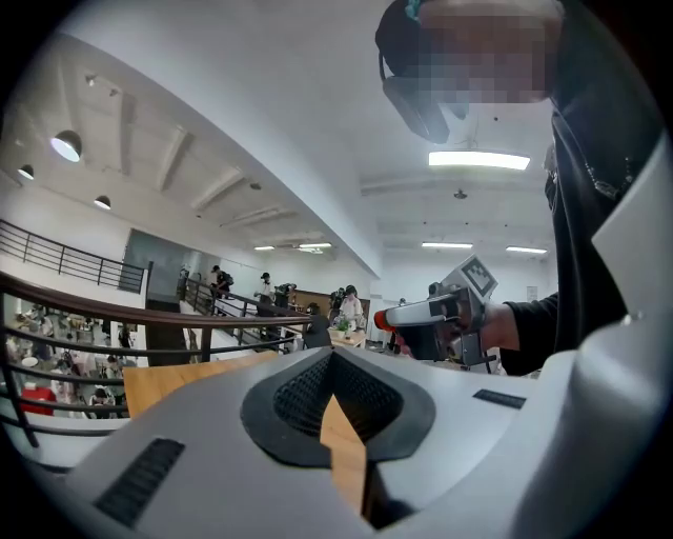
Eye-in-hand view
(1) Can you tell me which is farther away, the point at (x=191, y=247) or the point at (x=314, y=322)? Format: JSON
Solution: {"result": "point at (x=191, y=247)"}
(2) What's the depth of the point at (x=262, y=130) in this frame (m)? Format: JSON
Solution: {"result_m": 0.83}
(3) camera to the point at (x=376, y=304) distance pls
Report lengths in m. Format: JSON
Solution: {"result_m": 4.14}
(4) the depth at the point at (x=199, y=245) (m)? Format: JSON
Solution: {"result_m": 4.01}
